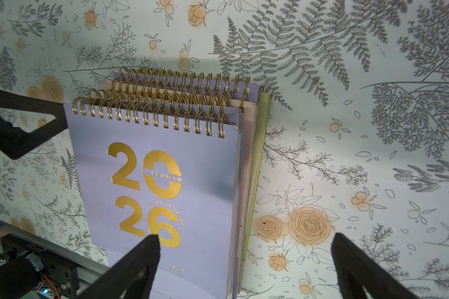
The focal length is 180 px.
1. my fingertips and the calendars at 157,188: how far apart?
8.4 centimeters.
